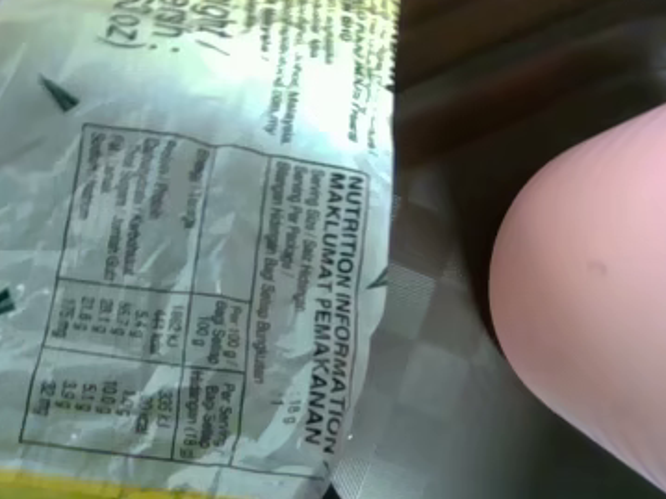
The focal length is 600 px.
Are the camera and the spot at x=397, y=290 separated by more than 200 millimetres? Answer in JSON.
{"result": false}
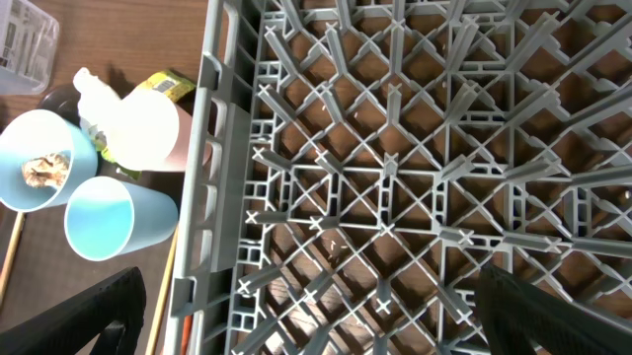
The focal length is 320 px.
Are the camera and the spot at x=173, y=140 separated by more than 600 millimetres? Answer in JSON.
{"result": false}
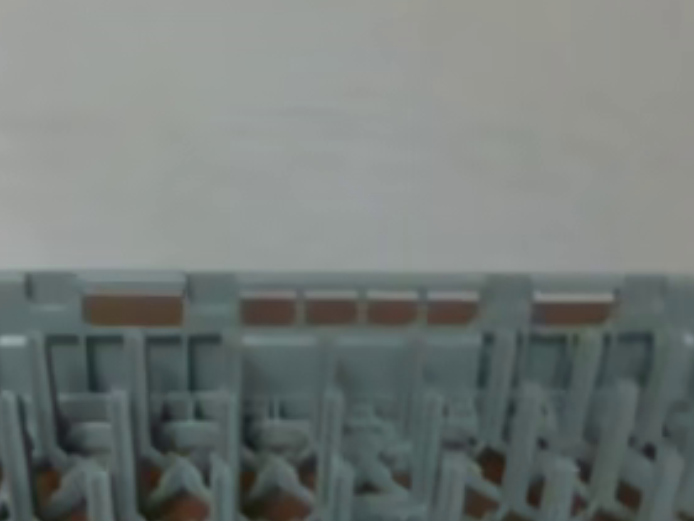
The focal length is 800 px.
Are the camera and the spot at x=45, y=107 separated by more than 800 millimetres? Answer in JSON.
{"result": false}
